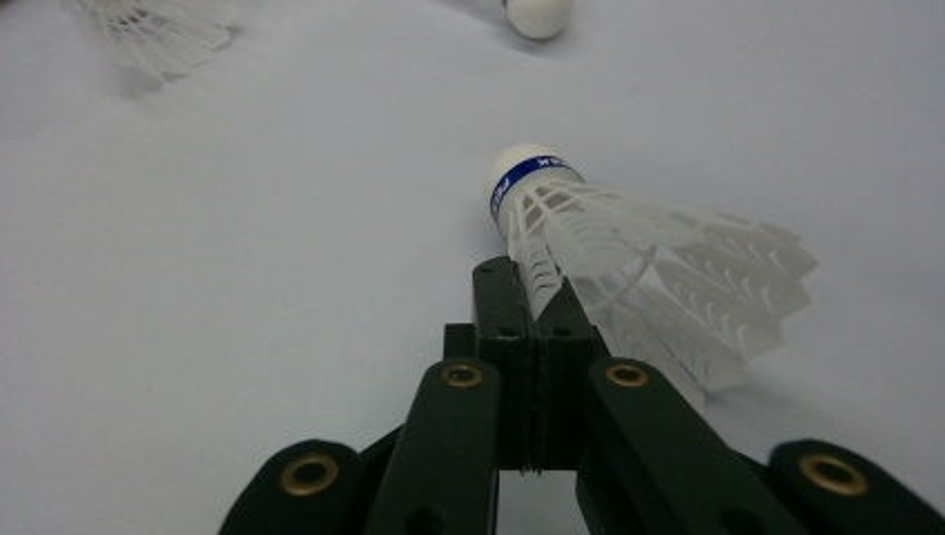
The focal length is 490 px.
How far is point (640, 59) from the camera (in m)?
0.19
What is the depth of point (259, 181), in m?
0.17
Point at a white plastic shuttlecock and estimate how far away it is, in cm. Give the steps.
Pixel: (683, 275)
Edges: (504, 235), (778, 330)
Size in the image = sqrt((778 - 504)^2 + (330 - 235)^2) = 290 px
Real size ≈ 6.3 cm
Depth = focal length * real size / size in the image = 490 * 6.3 / 290 = 10.6 cm
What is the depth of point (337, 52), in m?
0.21
